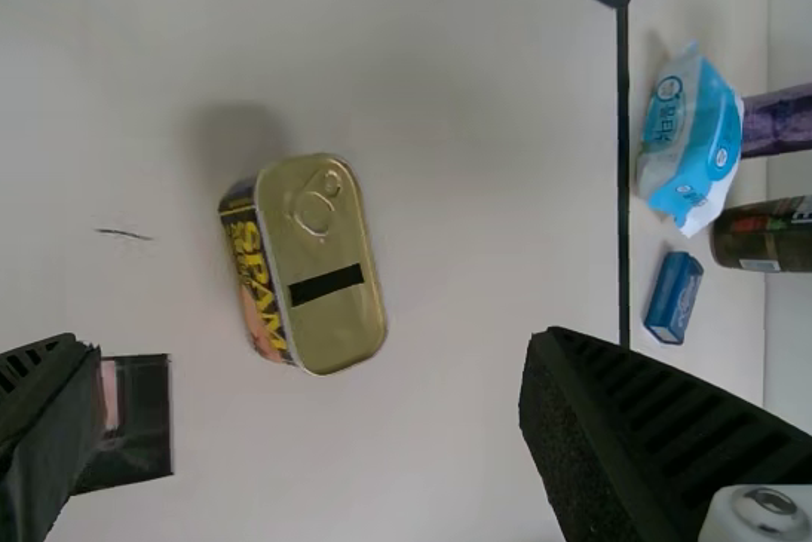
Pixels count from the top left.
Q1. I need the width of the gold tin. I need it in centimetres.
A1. 6.5 centimetres

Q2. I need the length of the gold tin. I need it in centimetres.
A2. 9.6 centimetres

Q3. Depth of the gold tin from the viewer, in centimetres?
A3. 25.7 centimetres

